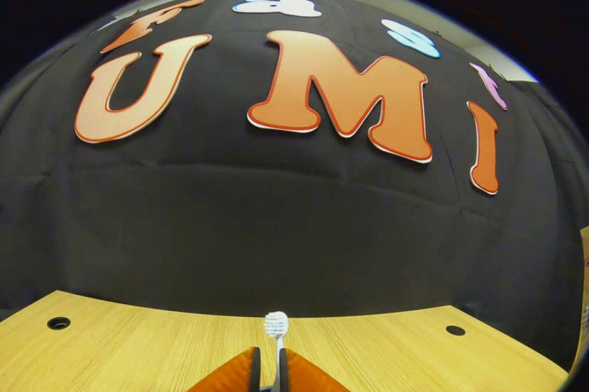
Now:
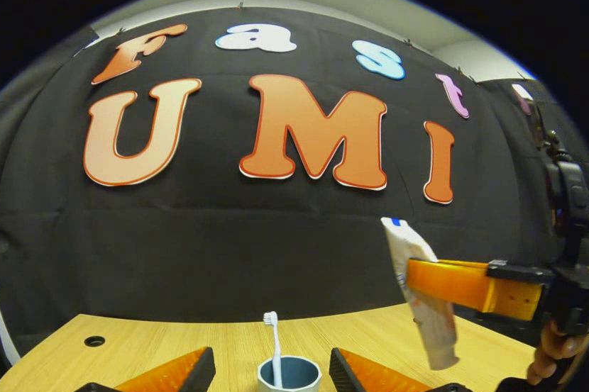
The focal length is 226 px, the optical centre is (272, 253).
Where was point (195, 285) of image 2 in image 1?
[182, 264]
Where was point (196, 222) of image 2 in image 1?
[189, 183]
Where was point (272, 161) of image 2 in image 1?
[290, 111]
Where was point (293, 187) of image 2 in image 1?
[316, 145]
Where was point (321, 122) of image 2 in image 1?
[354, 78]
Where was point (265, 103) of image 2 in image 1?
[284, 53]
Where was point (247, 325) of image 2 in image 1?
[244, 320]
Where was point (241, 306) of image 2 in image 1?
[241, 296]
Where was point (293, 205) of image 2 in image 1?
[316, 169]
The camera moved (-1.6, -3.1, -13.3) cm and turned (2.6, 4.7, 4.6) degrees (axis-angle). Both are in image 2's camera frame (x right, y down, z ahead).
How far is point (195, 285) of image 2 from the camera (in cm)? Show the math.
Match in image 1: (182, 264)
Lens distortion: too large to triangulate
Depth ≈ 53.6 cm
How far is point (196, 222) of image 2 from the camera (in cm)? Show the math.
Match in image 1: (189, 183)
Lens distortion: too large to triangulate
Depth ≈ 48.8 cm
